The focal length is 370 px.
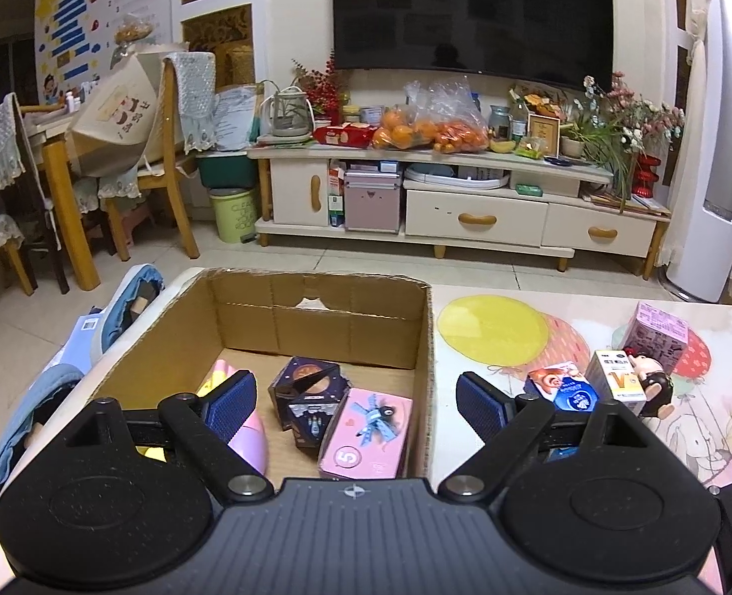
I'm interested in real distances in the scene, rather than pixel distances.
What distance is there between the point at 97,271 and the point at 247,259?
2.343ft

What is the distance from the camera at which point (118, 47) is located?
115.0 cm

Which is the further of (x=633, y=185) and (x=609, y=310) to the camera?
(x=633, y=185)

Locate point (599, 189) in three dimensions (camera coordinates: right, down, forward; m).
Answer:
(0.894, -0.408, 1.219)

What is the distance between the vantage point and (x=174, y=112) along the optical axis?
1149mm

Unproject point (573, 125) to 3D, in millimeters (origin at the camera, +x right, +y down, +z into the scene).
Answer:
(817, -669, 1222)

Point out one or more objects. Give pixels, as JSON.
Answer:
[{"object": "pink rectangular card box", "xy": [366, 433]}, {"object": "dark faceted puzzle box", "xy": [306, 394]}, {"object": "open brown cardboard box", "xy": [323, 315]}]

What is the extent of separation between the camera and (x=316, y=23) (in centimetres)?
124.9

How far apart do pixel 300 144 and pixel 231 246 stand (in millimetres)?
518

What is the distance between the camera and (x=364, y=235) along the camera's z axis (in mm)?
1390

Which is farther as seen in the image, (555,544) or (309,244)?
(309,244)

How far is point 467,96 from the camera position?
1180 millimetres

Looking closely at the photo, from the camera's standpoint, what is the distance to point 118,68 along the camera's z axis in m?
0.926

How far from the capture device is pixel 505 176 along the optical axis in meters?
1.255

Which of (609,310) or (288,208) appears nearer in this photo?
(609,310)

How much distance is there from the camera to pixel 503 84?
4.188 feet

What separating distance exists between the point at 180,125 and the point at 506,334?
137.3 centimetres

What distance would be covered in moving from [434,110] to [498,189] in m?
0.356
